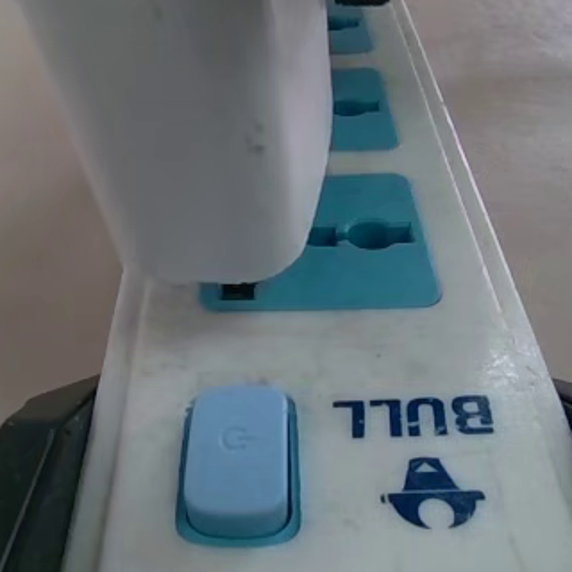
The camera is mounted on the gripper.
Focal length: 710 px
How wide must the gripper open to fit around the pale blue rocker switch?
Best guess: 0.012 meters.

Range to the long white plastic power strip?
The camera is 0.077 meters from the long white plastic power strip.

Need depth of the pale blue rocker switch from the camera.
About 0.074 meters.

